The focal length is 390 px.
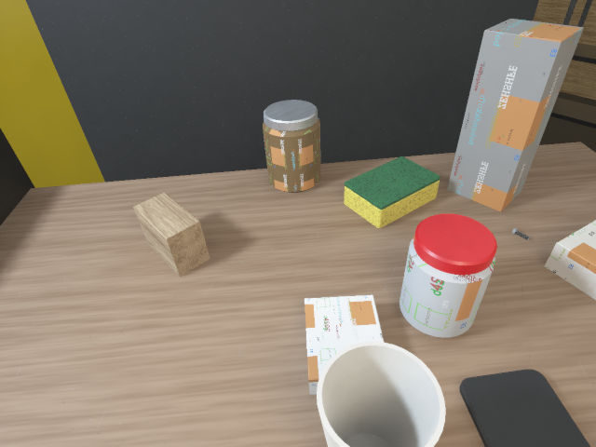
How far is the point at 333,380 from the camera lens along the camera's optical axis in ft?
0.818

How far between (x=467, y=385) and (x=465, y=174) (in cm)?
29.7

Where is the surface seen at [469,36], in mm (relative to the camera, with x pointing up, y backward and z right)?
(369, -766, 340)

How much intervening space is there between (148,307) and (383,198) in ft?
1.000

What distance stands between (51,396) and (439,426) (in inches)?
13.09

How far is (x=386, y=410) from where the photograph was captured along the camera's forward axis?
0.282m

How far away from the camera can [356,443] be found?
30.1 cm

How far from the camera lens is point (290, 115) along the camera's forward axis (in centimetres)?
51.7

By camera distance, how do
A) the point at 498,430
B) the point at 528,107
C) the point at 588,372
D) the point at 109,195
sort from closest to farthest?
the point at 498,430
the point at 588,372
the point at 528,107
the point at 109,195

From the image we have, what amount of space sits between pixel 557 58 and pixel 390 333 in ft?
1.073

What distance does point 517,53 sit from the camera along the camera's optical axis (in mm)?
413

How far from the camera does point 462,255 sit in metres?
0.316

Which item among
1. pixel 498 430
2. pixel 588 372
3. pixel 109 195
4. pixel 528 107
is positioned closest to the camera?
pixel 498 430

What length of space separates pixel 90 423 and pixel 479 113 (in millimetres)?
521

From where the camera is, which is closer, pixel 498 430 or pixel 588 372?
pixel 498 430

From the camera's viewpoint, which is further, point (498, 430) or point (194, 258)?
point (194, 258)

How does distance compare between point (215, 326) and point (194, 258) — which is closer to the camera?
point (215, 326)

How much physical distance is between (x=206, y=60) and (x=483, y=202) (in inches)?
22.39

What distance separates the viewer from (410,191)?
0.499m

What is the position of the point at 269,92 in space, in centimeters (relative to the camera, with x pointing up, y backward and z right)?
(27.2, -80.6, -5.9)

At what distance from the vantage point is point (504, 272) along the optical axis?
434mm

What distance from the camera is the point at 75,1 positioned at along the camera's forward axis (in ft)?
2.225

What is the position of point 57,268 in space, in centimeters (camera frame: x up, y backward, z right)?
(-5.6, -47.6, -29.6)
